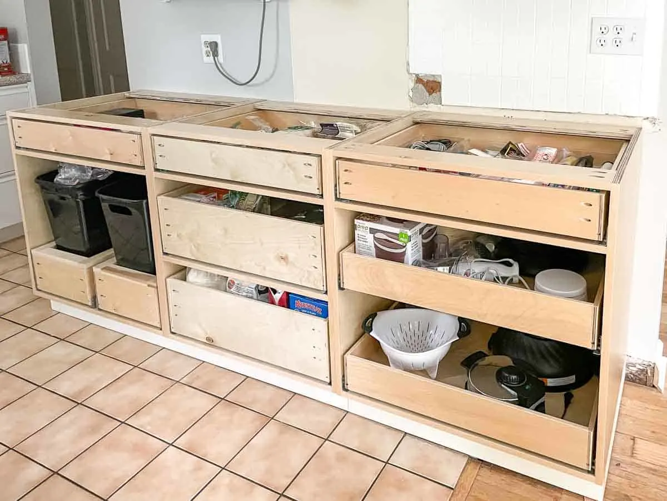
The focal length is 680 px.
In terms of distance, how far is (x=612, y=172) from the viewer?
59.7 inches

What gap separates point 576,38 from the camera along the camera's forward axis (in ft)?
6.32

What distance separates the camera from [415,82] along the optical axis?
2.24 meters

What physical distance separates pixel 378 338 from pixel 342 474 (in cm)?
39

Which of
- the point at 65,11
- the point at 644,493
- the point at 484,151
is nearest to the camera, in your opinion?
the point at 644,493

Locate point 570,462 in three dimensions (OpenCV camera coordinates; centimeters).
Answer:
(58, 52, 167)

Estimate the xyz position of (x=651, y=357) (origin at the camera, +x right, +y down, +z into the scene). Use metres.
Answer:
(1.00, 0.34, 2.14)

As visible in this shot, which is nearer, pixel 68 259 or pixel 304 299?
pixel 304 299

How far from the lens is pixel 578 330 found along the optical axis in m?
1.58

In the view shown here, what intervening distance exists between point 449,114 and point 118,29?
236 centimetres

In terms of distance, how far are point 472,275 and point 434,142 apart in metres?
0.45

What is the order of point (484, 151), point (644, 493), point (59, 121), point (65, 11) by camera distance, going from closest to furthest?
1. point (644, 493)
2. point (484, 151)
3. point (59, 121)
4. point (65, 11)

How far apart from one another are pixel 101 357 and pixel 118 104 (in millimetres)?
1073

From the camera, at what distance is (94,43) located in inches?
154

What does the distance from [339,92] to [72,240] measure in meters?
1.20

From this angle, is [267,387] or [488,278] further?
[267,387]

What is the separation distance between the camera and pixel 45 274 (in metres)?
2.70

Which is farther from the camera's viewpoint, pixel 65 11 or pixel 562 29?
pixel 65 11

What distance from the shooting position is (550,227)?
5.04 ft

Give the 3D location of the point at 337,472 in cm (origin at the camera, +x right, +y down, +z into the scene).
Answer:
(1, 59, 182)

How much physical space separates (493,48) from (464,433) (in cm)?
113

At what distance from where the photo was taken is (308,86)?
250 centimetres

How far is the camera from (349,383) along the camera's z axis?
2.01 m
